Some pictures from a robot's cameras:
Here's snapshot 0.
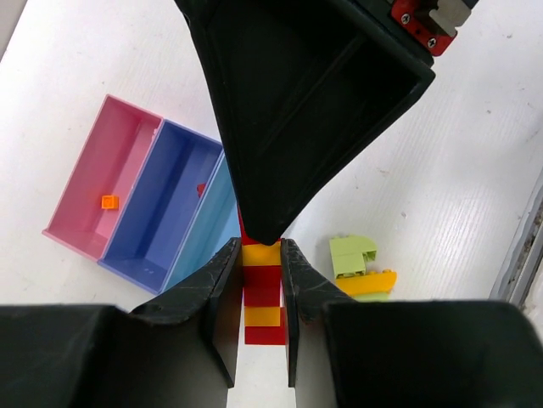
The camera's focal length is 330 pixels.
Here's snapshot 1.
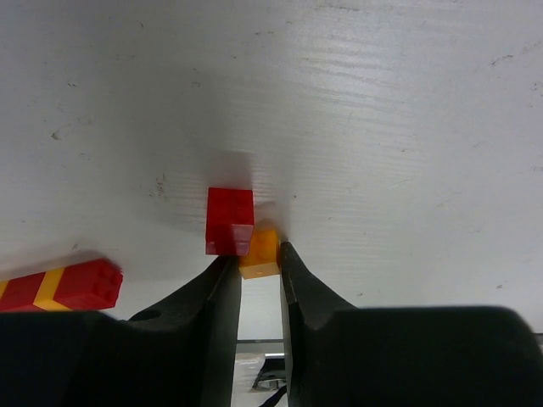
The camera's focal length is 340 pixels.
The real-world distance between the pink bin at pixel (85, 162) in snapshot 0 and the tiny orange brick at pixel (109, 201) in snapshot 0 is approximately 6.1cm.
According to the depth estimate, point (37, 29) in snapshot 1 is 7.5cm from the camera.
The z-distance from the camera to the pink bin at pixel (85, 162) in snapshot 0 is 36.5cm.
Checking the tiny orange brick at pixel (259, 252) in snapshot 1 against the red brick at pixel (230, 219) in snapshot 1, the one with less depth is the red brick.
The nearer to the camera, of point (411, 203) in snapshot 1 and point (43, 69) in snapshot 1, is point (43, 69) in snapshot 1.
